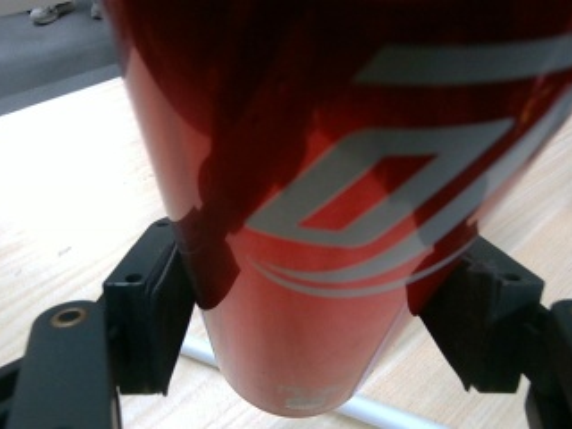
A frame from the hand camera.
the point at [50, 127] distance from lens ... 36.9 centimetres
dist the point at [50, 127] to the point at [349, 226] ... 40.8 centimetres
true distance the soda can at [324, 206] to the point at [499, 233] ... 31.1 centimetres
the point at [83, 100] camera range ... 40.2 centimetres
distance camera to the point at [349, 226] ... 5.1 centimetres
